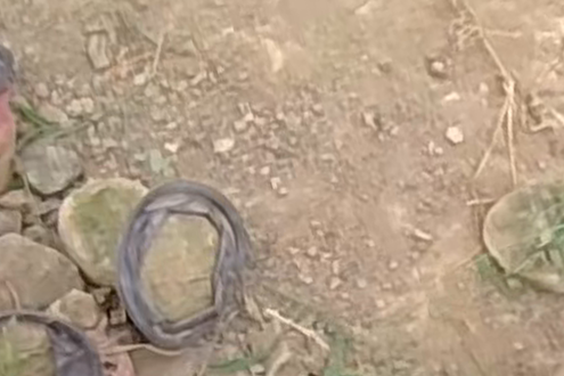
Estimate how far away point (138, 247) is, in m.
0.554
